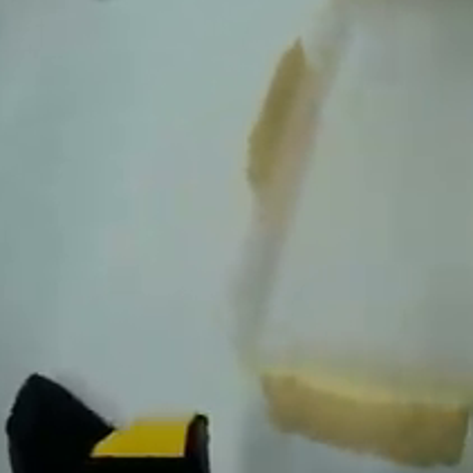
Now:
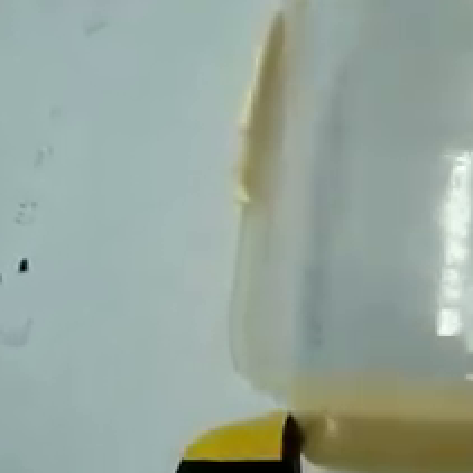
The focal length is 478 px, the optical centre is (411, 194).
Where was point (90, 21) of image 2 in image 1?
out of view
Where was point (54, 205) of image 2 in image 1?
out of view
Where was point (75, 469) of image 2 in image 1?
[138, 34]
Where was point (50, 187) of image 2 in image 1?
out of view
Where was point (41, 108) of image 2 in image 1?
out of view
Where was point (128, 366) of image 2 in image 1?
out of view
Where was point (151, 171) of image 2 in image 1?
out of view
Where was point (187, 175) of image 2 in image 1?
out of view
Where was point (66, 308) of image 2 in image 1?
out of view
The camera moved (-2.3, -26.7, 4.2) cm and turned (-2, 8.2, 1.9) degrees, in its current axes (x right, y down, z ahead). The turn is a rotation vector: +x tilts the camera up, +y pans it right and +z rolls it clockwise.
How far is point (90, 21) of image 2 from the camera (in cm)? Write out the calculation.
In image 1: out of view, so can't triangulate
Depth ~ 33.4 cm
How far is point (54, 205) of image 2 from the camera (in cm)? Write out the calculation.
In image 1: out of view, so can't triangulate
Depth ~ 26.0 cm
